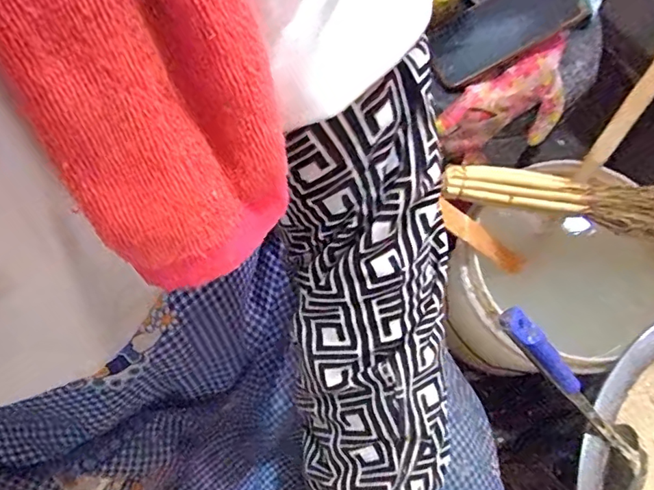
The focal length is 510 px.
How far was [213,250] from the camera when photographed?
17.4 cm

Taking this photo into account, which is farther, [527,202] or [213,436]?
[527,202]

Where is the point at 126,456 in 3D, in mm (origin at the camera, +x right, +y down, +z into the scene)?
(-164, 173, 388)

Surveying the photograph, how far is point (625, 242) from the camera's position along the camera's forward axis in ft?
2.130

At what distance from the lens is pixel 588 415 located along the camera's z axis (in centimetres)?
50.5

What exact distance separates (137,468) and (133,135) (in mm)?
348

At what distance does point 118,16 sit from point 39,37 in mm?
20

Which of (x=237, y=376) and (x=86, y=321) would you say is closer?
(x=86, y=321)

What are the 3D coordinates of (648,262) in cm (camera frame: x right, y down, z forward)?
(38.5, 2.5, 63.7)

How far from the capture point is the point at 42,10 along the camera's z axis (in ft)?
0.401

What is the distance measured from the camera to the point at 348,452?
0.898 feet

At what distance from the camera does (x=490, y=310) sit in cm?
59.2

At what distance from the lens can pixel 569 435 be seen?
0.522 meters

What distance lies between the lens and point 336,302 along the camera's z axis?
0.852 ft

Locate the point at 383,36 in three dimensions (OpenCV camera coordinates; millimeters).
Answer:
(21, -78, 204)

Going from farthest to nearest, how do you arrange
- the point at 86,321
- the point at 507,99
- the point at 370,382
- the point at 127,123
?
the point at 507,99, the point at 370,382, the point at 86,321, the point at 127,123

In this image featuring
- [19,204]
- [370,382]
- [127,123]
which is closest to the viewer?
[127,123]

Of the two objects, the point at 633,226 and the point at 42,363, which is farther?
the point at 633,226

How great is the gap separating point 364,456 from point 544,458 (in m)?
0.348

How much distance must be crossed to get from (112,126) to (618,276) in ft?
2.166

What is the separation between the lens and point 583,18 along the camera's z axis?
619 millimetres

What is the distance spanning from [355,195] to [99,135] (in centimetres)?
12.0

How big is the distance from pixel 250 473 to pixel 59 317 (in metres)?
0.313
